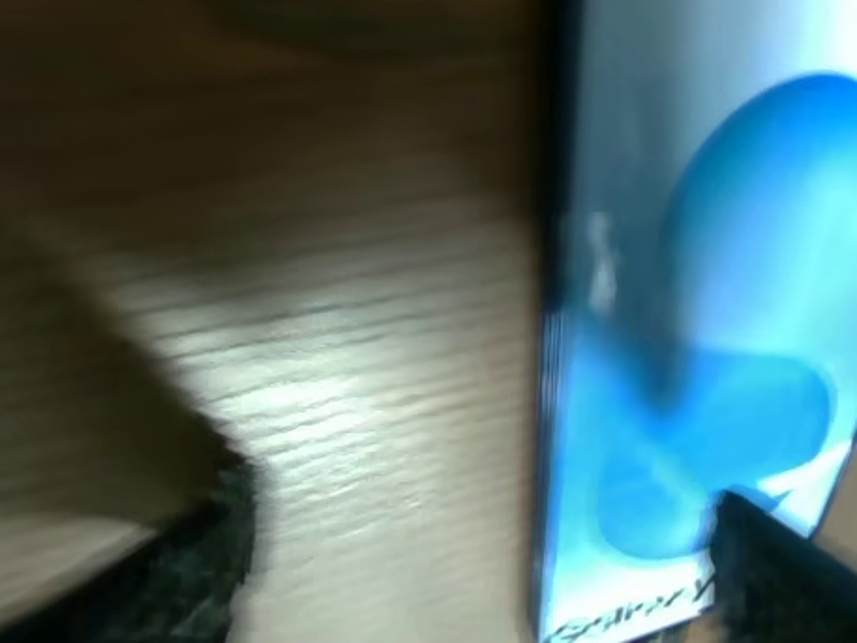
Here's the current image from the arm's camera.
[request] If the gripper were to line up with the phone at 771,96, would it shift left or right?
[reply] My answer: right.
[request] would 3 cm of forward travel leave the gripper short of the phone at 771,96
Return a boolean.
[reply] False
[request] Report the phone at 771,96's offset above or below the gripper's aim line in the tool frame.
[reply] Shift 6.2 cm up.
